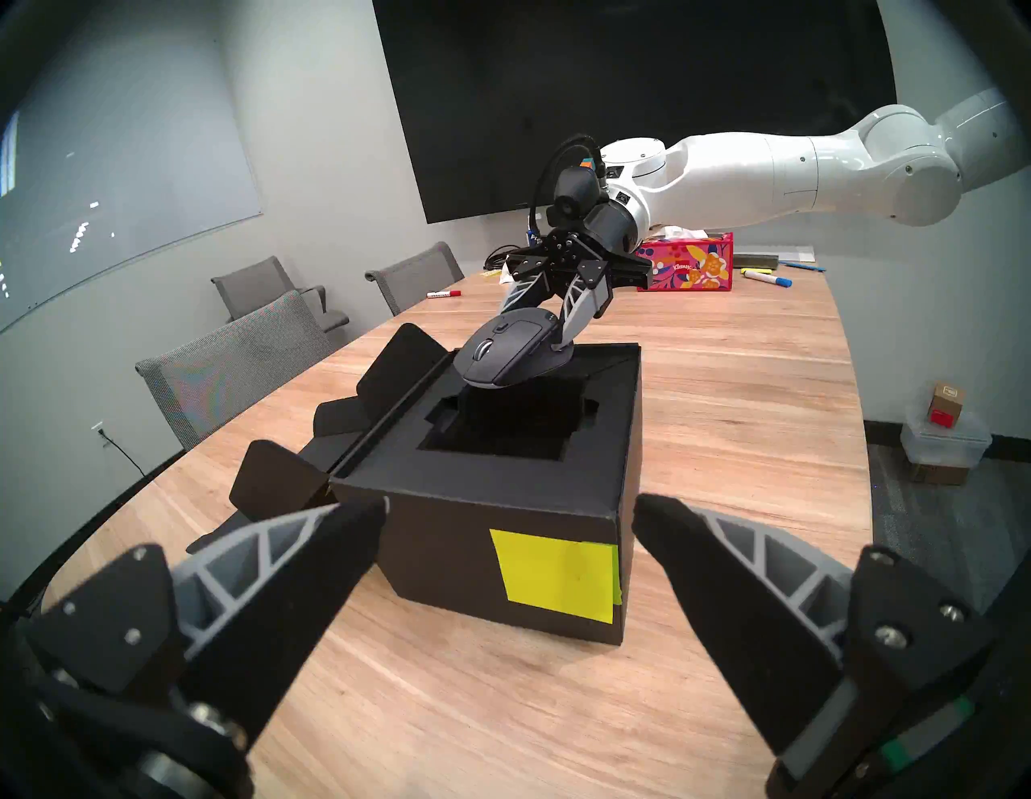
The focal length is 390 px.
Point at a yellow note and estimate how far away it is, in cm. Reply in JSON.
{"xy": [558, 574], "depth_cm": 24.5}
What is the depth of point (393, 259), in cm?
199.2
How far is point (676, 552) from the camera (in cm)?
9.2
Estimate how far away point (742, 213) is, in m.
0.377
